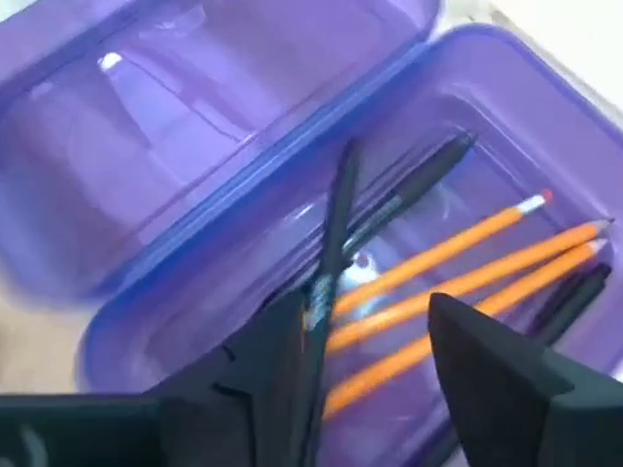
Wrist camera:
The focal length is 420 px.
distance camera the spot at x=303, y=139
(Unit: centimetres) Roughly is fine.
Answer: It's roughly 16 centimetres from the lens.
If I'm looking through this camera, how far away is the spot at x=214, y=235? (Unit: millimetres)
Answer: Estimated at 163 millimetres.
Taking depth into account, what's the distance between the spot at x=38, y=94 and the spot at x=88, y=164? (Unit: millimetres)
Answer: Roughly 46 millimetres.
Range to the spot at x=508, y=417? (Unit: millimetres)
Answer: That's 67 millimetres.
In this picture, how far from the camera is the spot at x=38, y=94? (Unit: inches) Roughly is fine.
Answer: Estimated at 8 inches.
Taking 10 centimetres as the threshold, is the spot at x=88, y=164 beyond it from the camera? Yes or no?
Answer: yes
